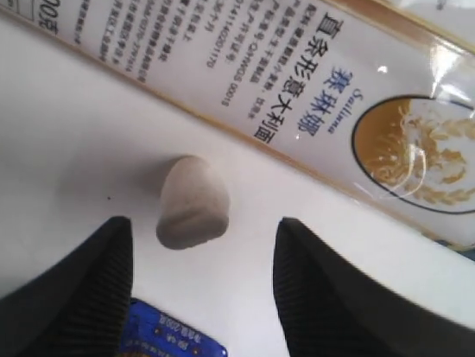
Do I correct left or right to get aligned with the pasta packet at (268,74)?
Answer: Right.
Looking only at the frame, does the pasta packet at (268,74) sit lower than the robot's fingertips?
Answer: No.
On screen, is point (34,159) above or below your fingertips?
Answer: In the picture, point (34,159) is above the fingertips.
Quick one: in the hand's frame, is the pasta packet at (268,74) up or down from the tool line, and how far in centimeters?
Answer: I'd say 5.2 cm up.
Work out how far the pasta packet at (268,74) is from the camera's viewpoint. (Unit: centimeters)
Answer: 11.6 cm.
